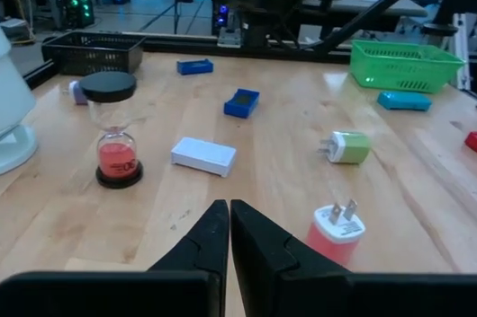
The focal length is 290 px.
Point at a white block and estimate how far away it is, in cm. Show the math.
Position in the image: (203, 155)
Opposite edges: (174, 148), (232, 163)
Size in the image = sqrt((232 - 174)^2 + (163 - 148)^2) = 60 px
Physical size ≈ 6.3 cm
Depth = focal length * physical size / size in the image = 290 * 6.3 / 60 = 30.4 cm
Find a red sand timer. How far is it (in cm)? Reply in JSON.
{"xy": [108, 87], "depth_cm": 22.7}
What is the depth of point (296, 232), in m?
0.237
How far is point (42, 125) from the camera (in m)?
0.369
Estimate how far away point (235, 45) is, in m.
0.633
